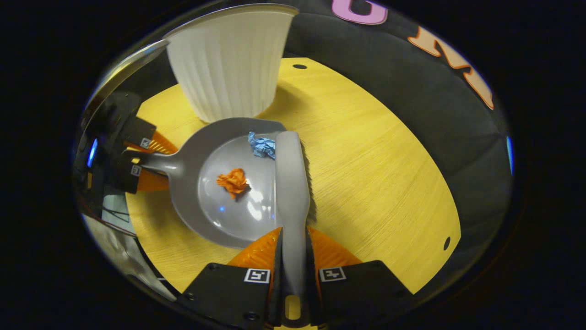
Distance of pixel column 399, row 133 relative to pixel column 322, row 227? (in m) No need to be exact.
The distance is about 0.28 metres.
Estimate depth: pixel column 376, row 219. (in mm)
The depth is 177 millimetres.
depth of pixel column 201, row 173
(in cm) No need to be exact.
Looks like 20 centimetres.
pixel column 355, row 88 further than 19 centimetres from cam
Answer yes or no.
yes
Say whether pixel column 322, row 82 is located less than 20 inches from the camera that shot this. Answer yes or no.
yes
